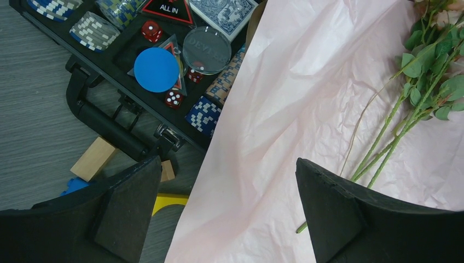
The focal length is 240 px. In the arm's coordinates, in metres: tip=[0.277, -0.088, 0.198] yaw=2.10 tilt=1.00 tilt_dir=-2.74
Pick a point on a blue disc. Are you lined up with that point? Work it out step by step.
Blue disc: pixel (155, 66)
Spot straight below the gripper: (213, 161)
Offset right in the picture ≈ -0.060 m
Offset up in the picture ≈ 0.106 m
Picture right, in the arm's axes = (cos(yaw), sin(yaw)) = (cos(2.10), sin(2.10)) = (-0.505, 0.863)
Picture up, in the arm's axes = (-sin(yaw), cos(yaw)) = (-0.863, -0.505)
Move = offset right * picture right + offset up * picture up = -0.060 * (-0.505, 0.863) + 0.106 * (-0.863, -0.505) = (-0.061, -0.105) m
New position = tip + move = (0.277, -0.088) + (-0.061, -0.105) = (0.216, -0.193) m
Distance to move = sqrt((-0.061)^2 + (-0.105)^2) = 0.121 m
Lined up (within 0.02 m)? 0.121 >= 0.02, so no
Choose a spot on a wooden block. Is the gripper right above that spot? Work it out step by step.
Wooden block: pixel (100, 152)
Spot straight below the gripper: (213, 161)
Offset right in the picture ≈ -0.123 m
Offset up in the picture ≈ 0.009 m
Picture right, in the arm's axes = (cos(yaw), sin(yaw)) = (cos(2.10), sin(2.10)) = (-0.505, 0.863)
Picture up, in the arm's axes = (-sin(yaw), cos(yaw)) = (-0.863, -0.505)
Move = offset right * picture right + offset up * picture up = -0.123 * (-0.505, 0.863) + 0.009 * (-0.863, -0.505) = (0.054, -0.111) m
New position = tip + move = (0.277, -0.088) + (0.054, -0.111) = (0.331, -0.199) m
Distance to move = sqrt(0.054^2 + (-0.111)^2) = 0.123 m
Lined up (within 0.02 m)? 0.123 >= 0.02, so no
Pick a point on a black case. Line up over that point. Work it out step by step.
Black case: pixel (94, 67)
Spot straight below the gripper: (213, 161)
Offset right in the picture ≈ -0.126 m
Offset up in the picture ≈ 0.101 m
Picture right, in the arm's axes = (cos(yaw), sin(yaw)) = (cos(2.10), sin(2.10)) = (-0.505, 0.863)
Picture up, in the arm's axes = (-sin(yaw), cos(yaw)) = (-0.863, -0.505)
Move = offset right * picture right + offset up * picture up = -0.126 * (-0.505, 0.863) + 0.101 * (-0.863, -0.505) = (-0.024, -0.160) m
New position = tip + move = (0.277, -0.088) + (-0.024, -0.160) = (0.253, -0.248) m
Distance to move = sqrt((-0.024)^2 + (-0.160)^2) = 0.162 m
Lined up to begin with (within 0.02 m)? 0.162 >= 0.02, so no
